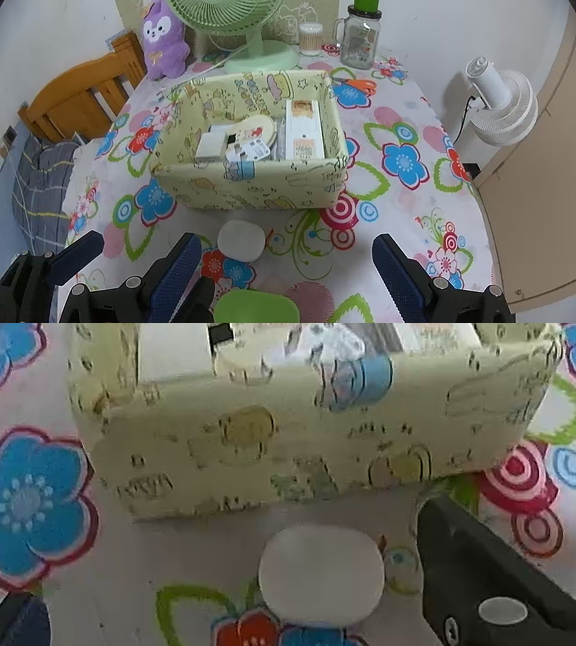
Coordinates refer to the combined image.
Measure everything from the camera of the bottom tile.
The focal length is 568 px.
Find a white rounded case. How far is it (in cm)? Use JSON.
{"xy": [321, 573], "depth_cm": 23.7}
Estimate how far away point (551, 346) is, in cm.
19.9
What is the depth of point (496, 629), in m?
0.067
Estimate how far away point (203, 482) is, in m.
0.239
